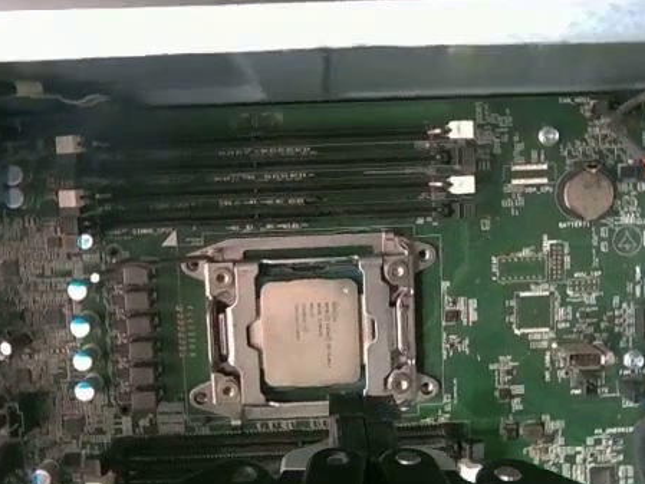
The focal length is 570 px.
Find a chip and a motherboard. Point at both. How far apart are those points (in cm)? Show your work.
Chip: pixel (308, 336), depth ~ 23.1 cm
Motherboard: pixel (161, 280), depth ~ 23.7 cm
Offset across the image ~ 6.5 cm
Depth offset = 23.7 - 23.1 = 0.6 cm
Total distance = sqrt(offset across the image**2 + depth offset**2) = sqrt(6.5**2 + 0.6**2) = 6.5 cm
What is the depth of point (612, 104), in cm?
23.2
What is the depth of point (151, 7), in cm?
8.0
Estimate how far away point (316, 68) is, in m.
0.18
